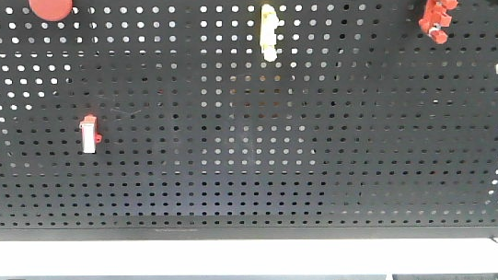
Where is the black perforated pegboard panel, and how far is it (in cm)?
(122, 46), 46.4 cm
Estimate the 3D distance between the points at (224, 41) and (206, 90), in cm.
6.0
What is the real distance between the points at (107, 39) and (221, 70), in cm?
12.2
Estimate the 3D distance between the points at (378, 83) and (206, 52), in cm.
19.1
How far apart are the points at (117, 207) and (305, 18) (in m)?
0.324
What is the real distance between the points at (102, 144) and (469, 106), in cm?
41.2
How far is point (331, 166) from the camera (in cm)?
53.4
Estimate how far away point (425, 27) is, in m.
0.437
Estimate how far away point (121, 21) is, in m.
0.450
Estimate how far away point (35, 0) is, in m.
0.418
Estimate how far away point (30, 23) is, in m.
0.452
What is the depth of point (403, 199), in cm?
55.9
